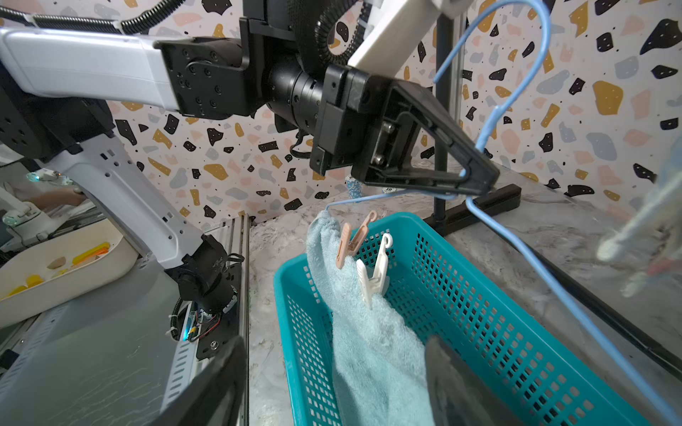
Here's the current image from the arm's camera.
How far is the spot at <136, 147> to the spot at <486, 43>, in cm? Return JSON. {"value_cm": 92.5}
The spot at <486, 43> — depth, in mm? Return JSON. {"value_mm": 612}
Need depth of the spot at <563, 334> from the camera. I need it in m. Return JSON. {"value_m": 0.327}
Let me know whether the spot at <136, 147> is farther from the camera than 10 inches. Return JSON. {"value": true}
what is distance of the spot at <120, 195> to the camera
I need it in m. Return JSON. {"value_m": 0.331}
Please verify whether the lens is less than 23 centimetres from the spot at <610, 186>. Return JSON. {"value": false}
